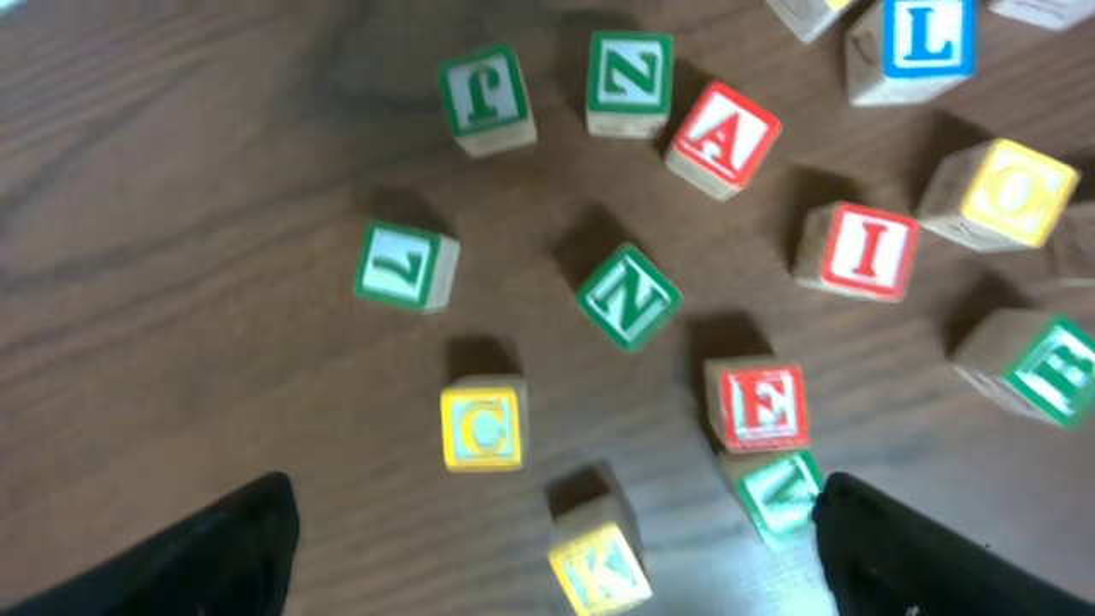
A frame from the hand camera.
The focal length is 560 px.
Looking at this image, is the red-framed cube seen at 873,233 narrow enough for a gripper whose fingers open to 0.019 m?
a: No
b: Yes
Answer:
a
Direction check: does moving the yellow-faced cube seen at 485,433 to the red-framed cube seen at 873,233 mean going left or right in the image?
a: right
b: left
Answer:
a
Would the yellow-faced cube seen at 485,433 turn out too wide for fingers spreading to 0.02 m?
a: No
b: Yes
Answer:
b
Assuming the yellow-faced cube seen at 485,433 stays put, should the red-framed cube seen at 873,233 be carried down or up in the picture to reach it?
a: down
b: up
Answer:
a
